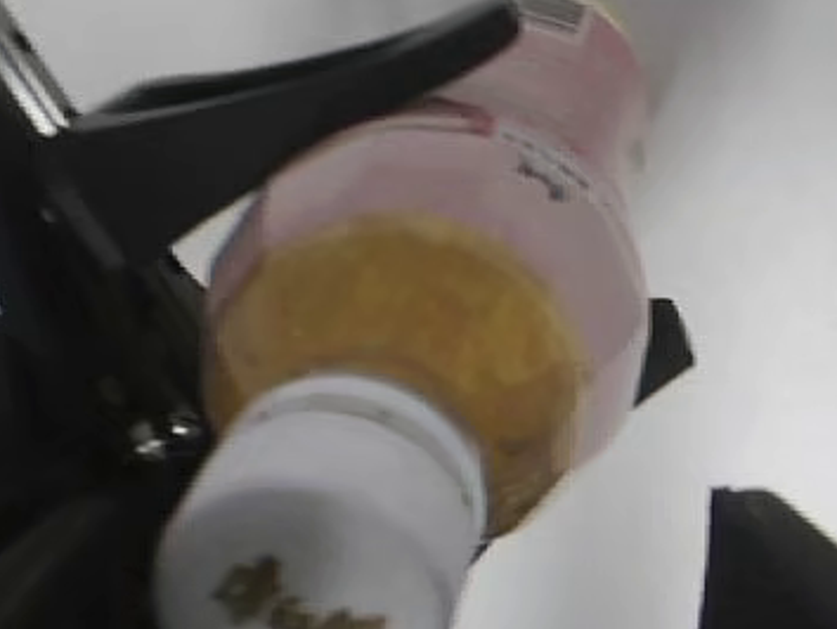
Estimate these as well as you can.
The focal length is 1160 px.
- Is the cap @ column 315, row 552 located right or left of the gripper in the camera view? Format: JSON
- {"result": "left"}
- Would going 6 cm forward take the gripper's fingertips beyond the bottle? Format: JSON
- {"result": true}
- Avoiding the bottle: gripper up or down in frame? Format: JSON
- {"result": "down"}
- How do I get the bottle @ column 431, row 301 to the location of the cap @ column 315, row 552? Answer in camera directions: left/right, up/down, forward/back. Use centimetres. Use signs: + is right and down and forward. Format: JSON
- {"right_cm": -1.2, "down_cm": 2.7, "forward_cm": -3.0}
